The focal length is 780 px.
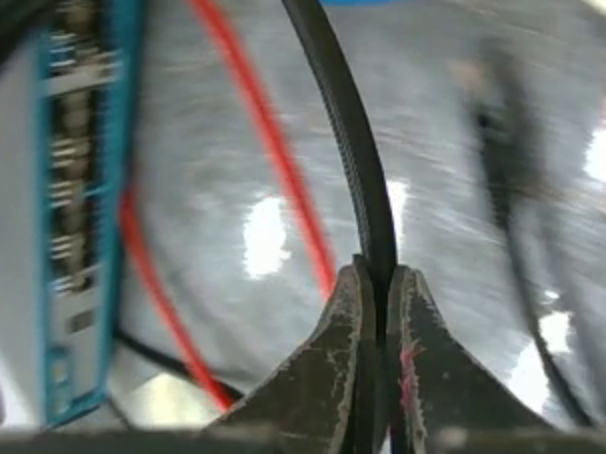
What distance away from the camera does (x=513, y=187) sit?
203 millimetres

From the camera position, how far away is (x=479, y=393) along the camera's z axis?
0.09m

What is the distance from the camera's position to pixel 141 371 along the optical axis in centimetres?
49.9

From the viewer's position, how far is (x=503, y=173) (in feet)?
0.63

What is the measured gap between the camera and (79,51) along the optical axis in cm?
30.8

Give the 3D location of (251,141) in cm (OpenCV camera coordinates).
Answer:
(-1.9, -3.3, 30.1)

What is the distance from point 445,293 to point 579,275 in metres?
0.05

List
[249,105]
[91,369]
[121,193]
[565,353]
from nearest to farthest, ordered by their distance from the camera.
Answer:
[565,353] → [249,105] → [121,193] → [91,369]

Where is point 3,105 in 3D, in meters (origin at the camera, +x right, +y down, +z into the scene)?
(-0.128, -0.053, 0.350)

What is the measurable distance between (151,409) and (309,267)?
248 millimetres

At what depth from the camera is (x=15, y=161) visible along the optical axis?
0.36 metres

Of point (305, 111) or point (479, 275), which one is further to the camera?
point (305, 111)

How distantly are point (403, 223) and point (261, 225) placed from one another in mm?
86

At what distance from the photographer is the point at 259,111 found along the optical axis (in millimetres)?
287

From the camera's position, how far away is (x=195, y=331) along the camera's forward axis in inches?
16.20

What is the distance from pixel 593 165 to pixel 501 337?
0.226 feet

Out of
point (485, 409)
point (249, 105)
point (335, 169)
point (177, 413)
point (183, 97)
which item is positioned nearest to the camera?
point (485, 409)

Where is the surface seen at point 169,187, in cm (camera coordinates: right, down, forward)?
(-6.1, -1.9, 37.2)

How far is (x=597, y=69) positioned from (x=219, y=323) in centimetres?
25.3

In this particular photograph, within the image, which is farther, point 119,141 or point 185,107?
point 119,141

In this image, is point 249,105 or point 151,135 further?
point 151,135

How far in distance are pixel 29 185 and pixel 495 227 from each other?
0.23 m

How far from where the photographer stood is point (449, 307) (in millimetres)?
245
